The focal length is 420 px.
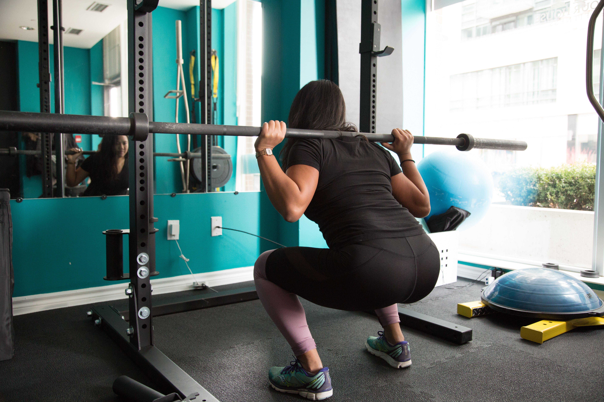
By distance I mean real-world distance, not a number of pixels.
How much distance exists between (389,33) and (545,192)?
1.60 m

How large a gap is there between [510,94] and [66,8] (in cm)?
313

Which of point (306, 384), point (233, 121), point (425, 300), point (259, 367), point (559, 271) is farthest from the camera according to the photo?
point (233, 121)

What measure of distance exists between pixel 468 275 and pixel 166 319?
2.13 m

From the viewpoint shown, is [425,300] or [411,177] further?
[425,300]

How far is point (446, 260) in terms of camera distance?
9.41ft

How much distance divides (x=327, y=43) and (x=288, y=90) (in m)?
0.43

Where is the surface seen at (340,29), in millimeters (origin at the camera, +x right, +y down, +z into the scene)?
(270, -1195, 2939)

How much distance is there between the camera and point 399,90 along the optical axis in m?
3.25

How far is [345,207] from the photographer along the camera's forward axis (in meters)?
1.31

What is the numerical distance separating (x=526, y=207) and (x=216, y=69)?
8.63 feet

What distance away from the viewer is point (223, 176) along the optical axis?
3.03 meters

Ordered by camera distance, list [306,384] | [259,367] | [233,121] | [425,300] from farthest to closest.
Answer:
[233,121]
[425,300]
[259,367]
[306,384]

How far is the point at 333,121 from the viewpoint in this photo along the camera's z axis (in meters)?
1.53

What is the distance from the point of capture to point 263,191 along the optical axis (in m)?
3.09

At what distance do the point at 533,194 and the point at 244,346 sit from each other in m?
2.34

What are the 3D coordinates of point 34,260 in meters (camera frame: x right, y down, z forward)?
(-1.45, 0.32, 2.29)

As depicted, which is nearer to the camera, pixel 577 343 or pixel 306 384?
pixel 306 384

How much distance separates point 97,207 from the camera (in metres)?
2.46

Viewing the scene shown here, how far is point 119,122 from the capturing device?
4.07ft

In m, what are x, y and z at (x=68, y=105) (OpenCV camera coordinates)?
(-1.51, -0.62, 2.73)

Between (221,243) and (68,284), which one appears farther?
(221,243)

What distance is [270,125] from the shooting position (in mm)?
1328
